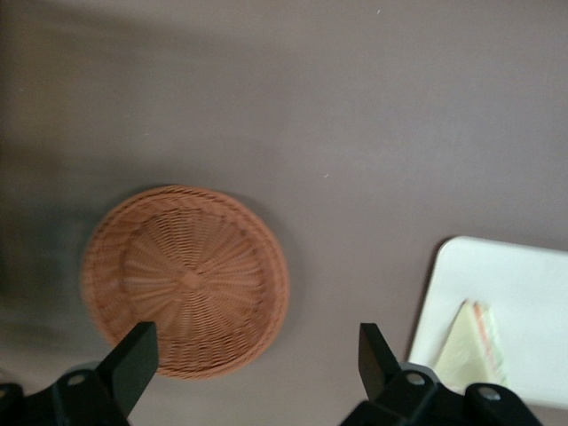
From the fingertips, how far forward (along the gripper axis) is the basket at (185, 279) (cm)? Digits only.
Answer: 35
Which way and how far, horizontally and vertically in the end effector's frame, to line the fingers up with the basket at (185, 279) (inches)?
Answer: left 5 and down 4
